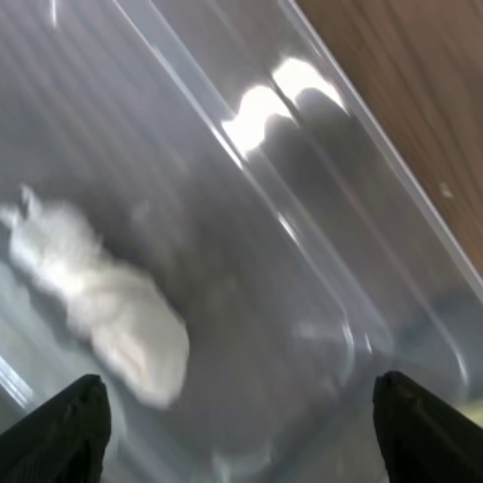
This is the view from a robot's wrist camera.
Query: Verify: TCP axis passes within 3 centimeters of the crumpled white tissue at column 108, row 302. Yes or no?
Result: no
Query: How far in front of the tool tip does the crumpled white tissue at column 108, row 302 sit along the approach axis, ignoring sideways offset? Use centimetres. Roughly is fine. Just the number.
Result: 8
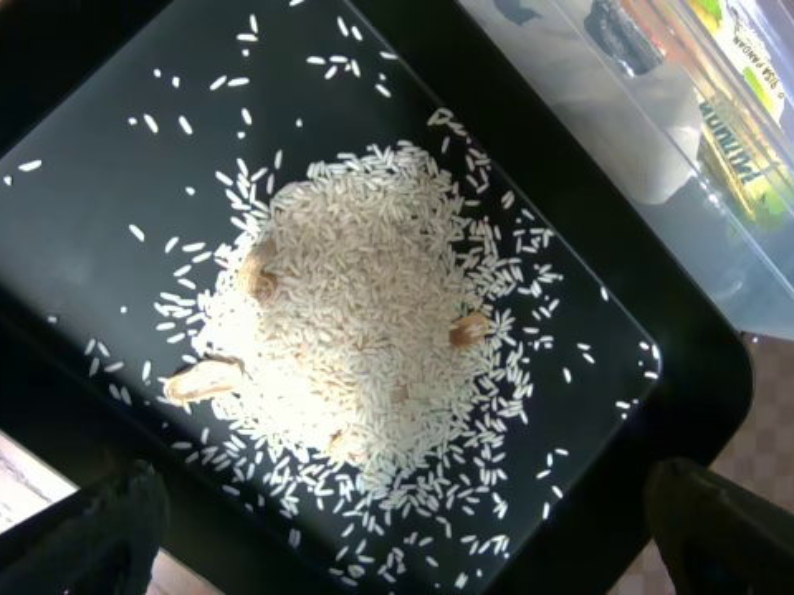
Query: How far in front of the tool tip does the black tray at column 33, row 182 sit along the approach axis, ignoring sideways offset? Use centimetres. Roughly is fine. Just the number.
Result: 11
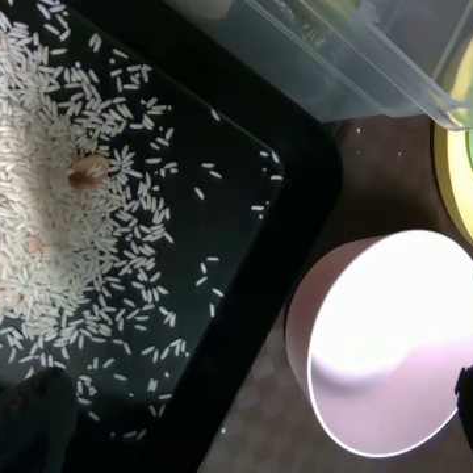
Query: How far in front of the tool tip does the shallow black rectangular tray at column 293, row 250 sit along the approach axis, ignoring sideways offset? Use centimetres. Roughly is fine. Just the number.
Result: 11
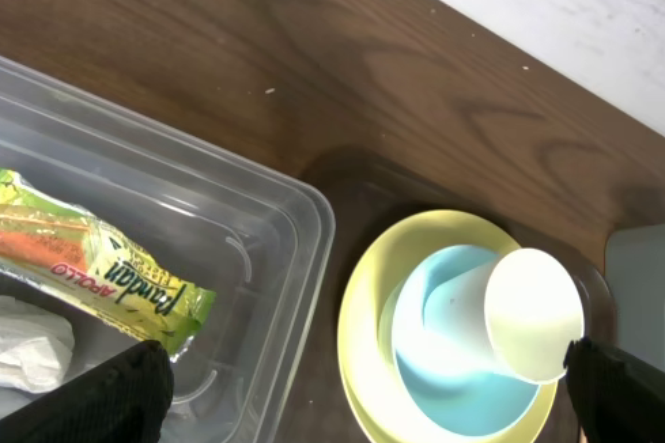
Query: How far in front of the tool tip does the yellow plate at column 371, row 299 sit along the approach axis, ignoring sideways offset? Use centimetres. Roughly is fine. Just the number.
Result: 18
